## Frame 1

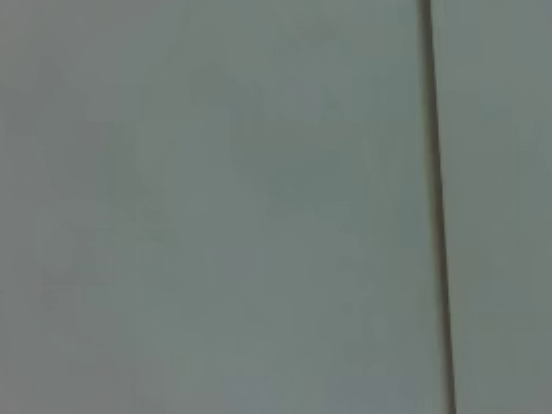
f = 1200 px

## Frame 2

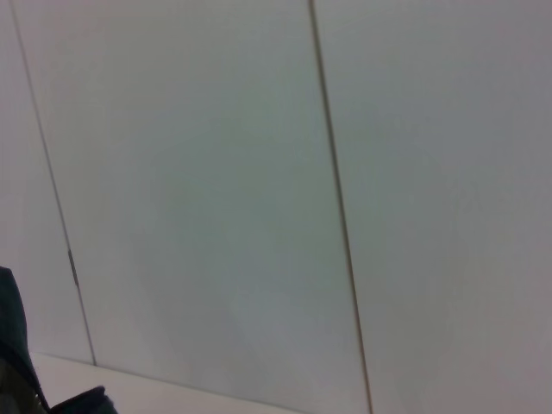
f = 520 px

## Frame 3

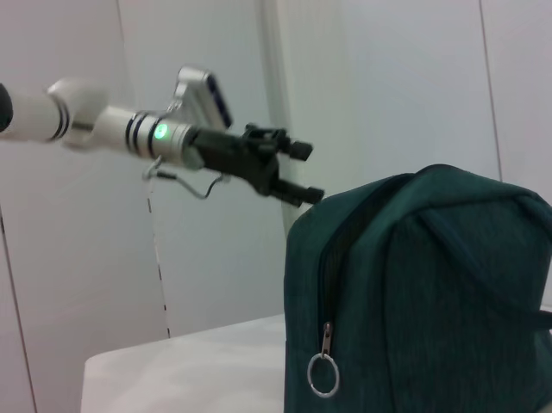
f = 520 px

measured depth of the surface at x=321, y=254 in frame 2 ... 0.389 m.
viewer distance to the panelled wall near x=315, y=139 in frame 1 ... 0.350 m.
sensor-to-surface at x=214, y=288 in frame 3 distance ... 1.213 m.
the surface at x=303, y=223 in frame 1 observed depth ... 0.361 m.
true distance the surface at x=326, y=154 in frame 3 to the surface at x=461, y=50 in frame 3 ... 0.462 m.
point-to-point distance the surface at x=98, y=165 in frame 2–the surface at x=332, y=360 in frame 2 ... 0.282 m.
